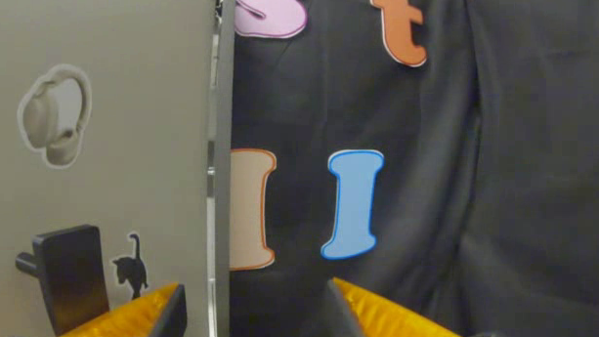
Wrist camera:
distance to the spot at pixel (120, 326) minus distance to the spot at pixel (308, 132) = -65 cm
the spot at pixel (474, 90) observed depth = 90 cm
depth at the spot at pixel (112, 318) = 9 cm
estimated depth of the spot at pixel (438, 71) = 85 cm
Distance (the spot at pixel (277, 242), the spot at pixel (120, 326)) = 67 cm
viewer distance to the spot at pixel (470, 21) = 90 cm
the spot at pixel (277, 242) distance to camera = 75 cm
